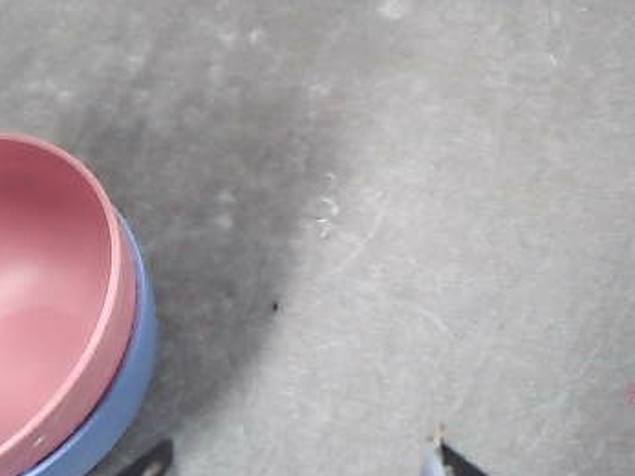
Prompt: Give the depth of the spot at (19, 125) relative to the camera. Give it in mm.
Response: ~462 mm

Prompt: In this picture, how far from the camera is the spot at (147, 86) in mm?
Response: ~461 mm

Prompt: Give me the range from the camera to the spot at (478, 275). Give it in mm.
Response: ~371 mm

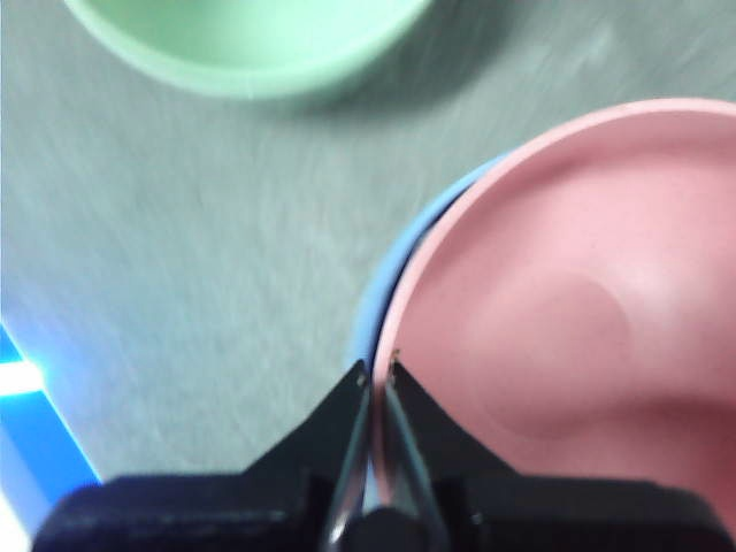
Prompt: Give the depth of the spot at (338, 345) relative to the camera. Give it in mm.
Response: ~239 mm

Prompt: In this picture, how far from the camera is the spot at (665, 133) in mm?
Response: ~131 mm

Prompt: Give me the range from the camera to the spot at (240, 173). Give it in mm.
Response: ~240 mm

